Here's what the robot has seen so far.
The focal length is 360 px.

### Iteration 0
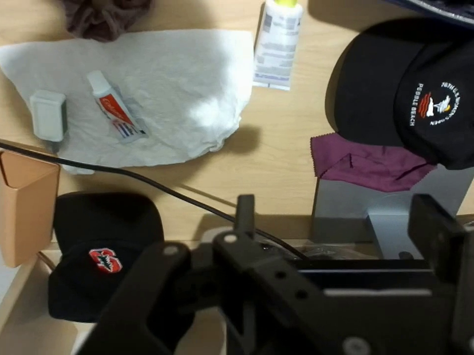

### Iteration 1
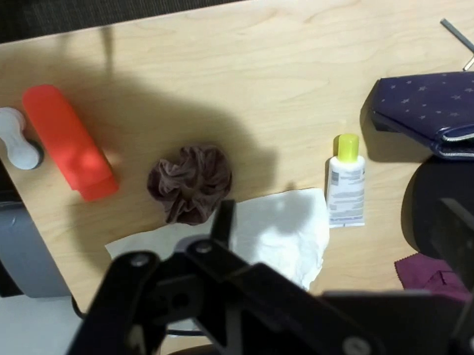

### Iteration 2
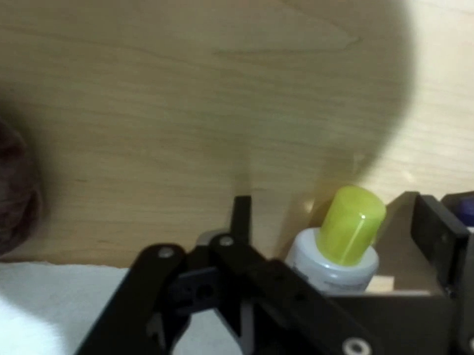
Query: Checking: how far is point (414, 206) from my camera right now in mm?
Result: 162 mm
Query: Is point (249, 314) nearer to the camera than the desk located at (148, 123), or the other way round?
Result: Point (249, 314)
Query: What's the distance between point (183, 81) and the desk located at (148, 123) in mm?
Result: 24 mm
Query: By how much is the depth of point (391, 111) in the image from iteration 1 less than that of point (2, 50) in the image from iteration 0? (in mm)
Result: 80 mm
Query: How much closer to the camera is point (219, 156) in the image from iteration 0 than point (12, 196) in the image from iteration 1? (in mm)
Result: 577 mm
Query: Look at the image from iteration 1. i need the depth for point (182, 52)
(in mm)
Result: 368 mm
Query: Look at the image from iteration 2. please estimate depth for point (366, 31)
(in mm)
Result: 131 mm
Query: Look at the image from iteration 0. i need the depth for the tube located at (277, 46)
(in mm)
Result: 390 mm
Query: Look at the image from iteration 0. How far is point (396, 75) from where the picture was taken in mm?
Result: 397 mm
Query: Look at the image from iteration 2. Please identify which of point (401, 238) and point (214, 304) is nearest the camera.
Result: Point (214, 304)
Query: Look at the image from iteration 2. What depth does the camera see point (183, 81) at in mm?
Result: 144 mm
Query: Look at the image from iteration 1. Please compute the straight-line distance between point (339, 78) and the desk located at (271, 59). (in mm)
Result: 75 mm
